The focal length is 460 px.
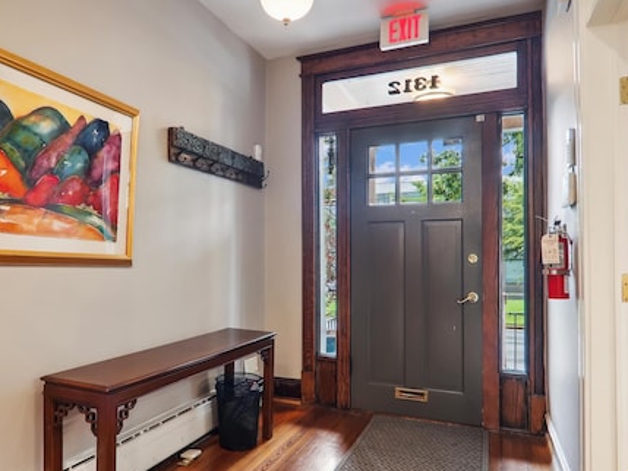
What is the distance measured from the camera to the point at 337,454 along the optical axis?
2.76 m

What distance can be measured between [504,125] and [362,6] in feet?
4.27

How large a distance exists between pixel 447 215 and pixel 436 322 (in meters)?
0.79

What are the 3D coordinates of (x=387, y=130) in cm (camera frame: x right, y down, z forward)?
(55, -81, 369)

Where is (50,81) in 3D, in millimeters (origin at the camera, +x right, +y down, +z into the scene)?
(-1135, -663, 1903)

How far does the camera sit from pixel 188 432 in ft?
8.87

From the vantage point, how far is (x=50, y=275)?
6.19ft

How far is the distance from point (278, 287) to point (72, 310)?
2043 mm

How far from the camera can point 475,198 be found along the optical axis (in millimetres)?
3434

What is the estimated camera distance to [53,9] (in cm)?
196

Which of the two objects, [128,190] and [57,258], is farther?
[128,190]

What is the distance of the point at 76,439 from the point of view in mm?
1957

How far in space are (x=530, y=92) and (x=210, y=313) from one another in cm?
267

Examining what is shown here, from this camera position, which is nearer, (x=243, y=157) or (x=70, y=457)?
(x=70, y=457)

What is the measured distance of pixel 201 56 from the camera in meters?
3.07

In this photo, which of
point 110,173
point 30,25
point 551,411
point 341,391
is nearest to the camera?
point 30,25

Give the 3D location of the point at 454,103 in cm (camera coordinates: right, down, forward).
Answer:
(101, -96, 353)

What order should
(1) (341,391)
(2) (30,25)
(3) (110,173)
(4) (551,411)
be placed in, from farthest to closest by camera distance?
(1) (341,391) > (4) (551,411) > (3) (110,173) > (2) (30,25)

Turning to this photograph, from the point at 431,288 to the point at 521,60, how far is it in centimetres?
172

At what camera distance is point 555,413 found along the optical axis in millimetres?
2827

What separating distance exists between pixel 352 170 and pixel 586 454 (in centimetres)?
247

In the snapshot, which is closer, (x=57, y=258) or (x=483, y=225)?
(x=57, y=258)

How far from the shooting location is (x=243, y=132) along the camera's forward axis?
142 inches
